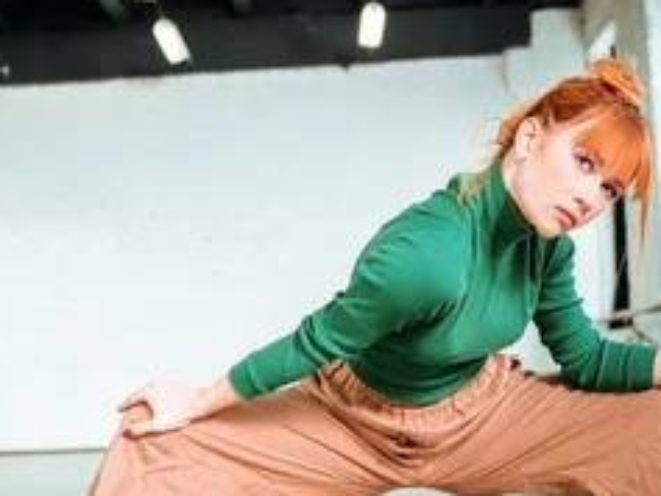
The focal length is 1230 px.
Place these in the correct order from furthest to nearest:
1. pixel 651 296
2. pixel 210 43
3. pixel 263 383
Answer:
pixel 210 43, pixel 651 296, pixel 263 383

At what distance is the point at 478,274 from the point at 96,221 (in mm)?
9770

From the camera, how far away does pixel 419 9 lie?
10840 millimetres

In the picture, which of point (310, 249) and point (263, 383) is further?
point (310, 249)

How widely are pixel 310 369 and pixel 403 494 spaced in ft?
12.9

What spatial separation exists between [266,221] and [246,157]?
0.63 m

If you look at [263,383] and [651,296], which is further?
[651,296]

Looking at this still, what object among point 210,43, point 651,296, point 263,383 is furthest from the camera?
point 210,43

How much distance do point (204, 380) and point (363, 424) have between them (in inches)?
377

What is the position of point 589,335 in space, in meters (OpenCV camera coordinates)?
(0.40, 0.13, 1.90)

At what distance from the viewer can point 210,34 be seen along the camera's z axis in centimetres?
1101

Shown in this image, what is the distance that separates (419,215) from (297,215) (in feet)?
31.3

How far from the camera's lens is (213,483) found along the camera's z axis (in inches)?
69.3

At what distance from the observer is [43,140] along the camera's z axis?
37.2 ft

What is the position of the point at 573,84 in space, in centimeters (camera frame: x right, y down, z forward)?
(33, -22, 170)

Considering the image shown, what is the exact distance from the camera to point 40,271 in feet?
36.6

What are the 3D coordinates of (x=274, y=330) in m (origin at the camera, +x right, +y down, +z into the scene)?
(-0.51, 0.74, 11.11)

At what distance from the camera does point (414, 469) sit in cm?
190

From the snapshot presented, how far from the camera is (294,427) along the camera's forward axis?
1836 millimetres

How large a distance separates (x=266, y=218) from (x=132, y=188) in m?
1.28

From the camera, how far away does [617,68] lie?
171 cm

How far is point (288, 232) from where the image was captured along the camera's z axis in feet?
36.8

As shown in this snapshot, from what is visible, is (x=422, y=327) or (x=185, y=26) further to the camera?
(x=185, y=26)
